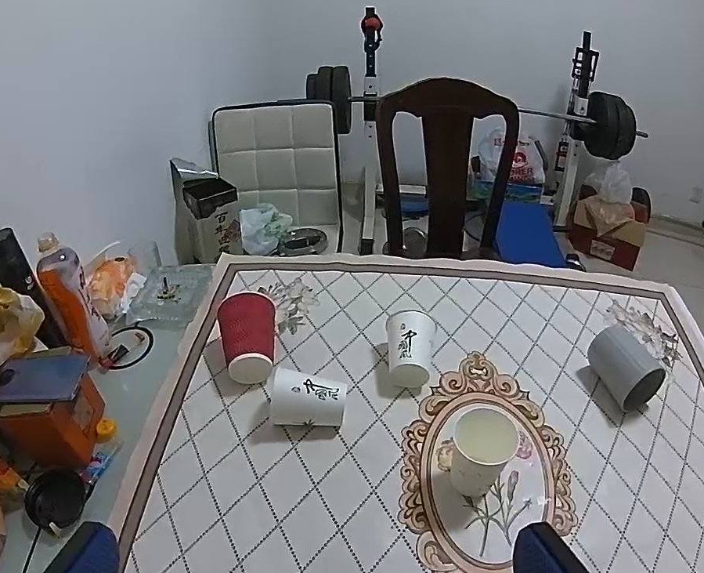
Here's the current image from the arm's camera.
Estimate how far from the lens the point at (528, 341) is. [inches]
27.1 in
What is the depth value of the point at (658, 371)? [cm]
54.7 cm
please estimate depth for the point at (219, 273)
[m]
0.834 m
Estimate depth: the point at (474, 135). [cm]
224.3 cm
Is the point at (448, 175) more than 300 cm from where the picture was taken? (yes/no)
no
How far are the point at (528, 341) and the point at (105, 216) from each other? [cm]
82.2 cm
